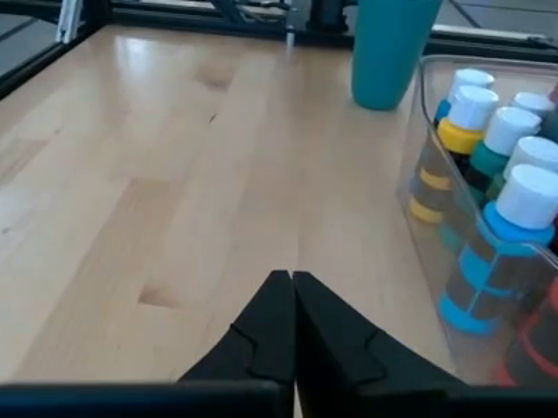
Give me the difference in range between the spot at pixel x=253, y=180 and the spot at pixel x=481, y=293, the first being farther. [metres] 0.137
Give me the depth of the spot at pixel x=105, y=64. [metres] 0.563
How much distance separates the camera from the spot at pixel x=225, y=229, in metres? 0.329
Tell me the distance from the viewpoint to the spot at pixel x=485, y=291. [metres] 0.245
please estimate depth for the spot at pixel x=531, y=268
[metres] 0.224
